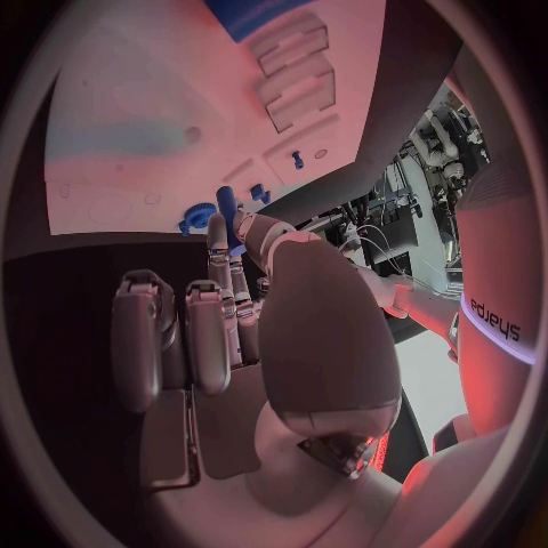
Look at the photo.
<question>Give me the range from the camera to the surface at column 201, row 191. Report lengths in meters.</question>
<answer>0.203 meters</answer>
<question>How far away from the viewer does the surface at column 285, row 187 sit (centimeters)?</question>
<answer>30.1 centimeters</answer>
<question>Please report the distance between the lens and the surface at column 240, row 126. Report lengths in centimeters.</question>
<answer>13.2 centimeters</answer>
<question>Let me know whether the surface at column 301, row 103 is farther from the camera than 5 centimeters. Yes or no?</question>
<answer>yes</answer>
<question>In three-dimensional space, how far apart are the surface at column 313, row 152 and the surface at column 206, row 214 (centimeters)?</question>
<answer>19.3 centimeters</answer>
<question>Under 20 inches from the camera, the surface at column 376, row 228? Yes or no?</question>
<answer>no</answer>
